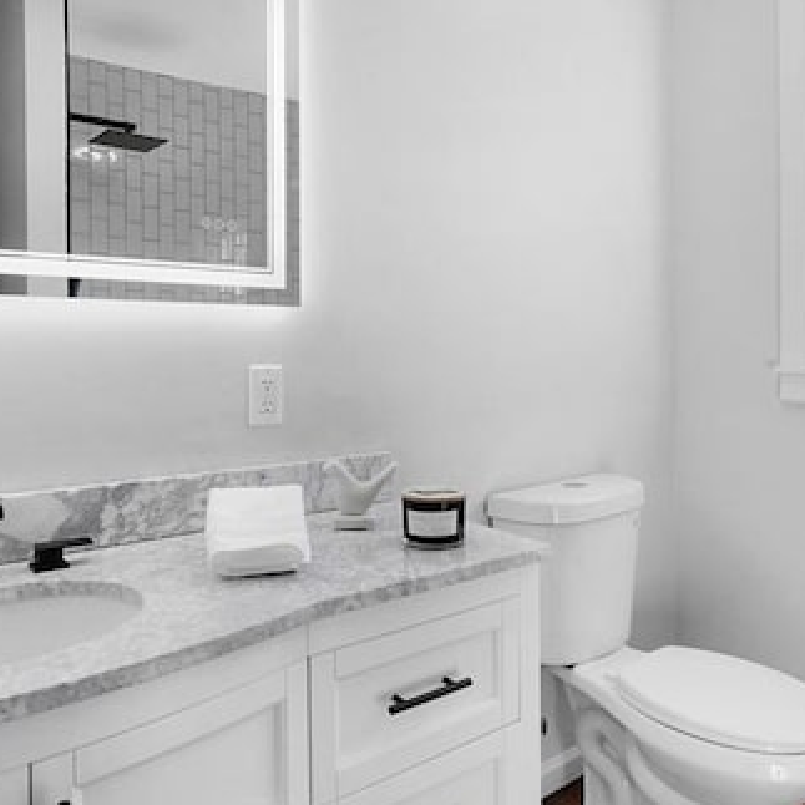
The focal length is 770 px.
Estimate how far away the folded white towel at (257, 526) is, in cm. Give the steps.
Edge pixels: (203, 533), (309, 534)
True span: about 16.5 cm
Span in the image = sqrt((309 - 203)^2 + (534 - 533)^2) = 106 px
Depth = focal length * true span / span in the image = 770 * 16.5 / 106 = 119.9 cm
